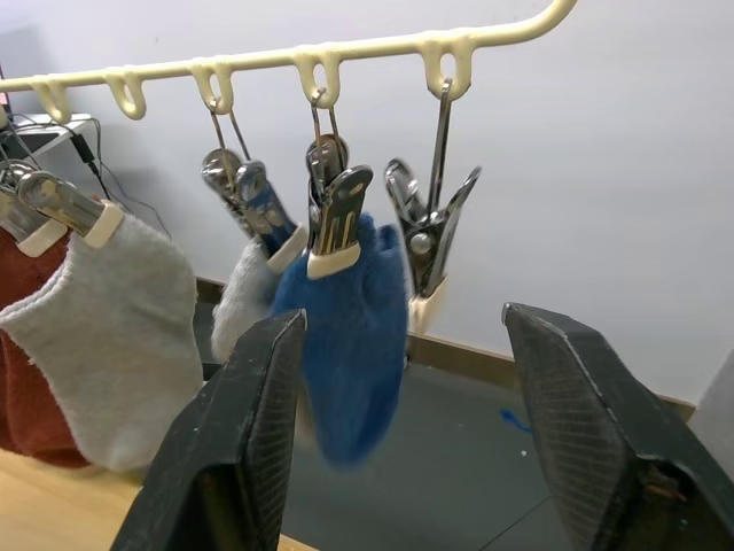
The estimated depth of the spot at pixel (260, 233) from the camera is 7.6 in.
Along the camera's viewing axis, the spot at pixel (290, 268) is 7.6 in out.
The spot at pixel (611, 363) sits 2.8 in from the camera.
